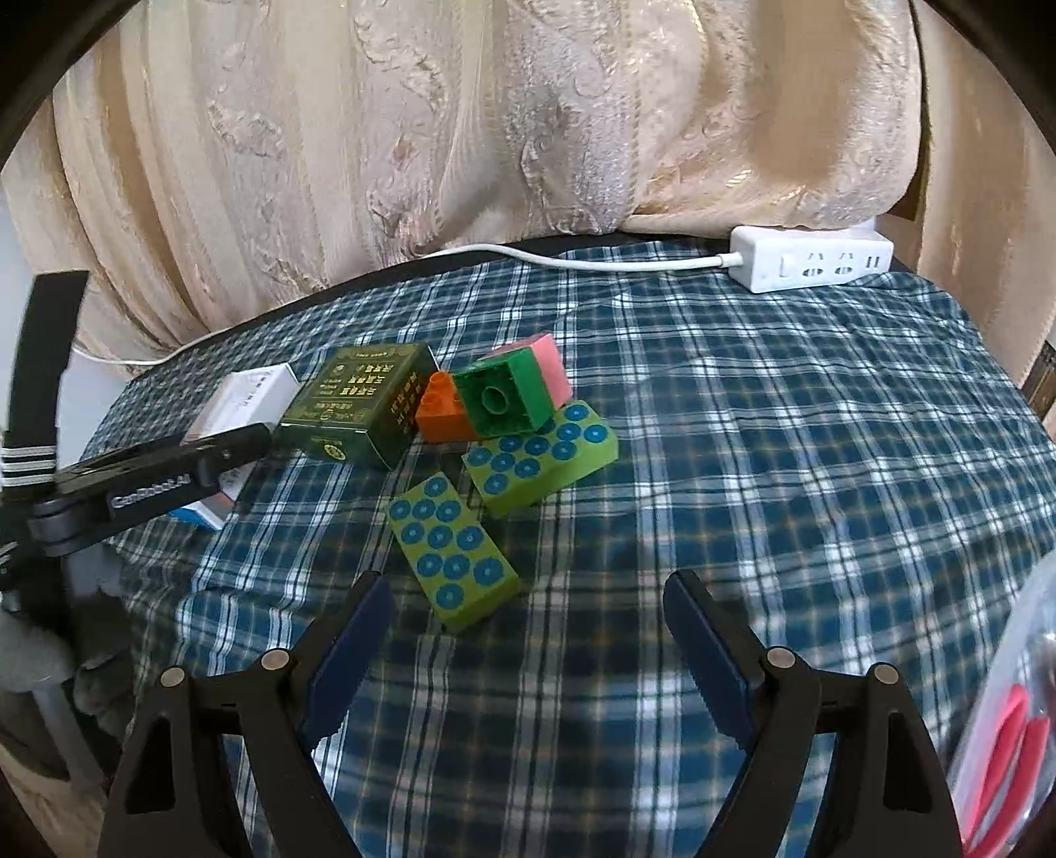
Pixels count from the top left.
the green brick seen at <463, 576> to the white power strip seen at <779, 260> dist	28.7 centimeters.
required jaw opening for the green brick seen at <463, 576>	3.0 centimeters.
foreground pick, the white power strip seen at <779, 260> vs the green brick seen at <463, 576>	The green brick.
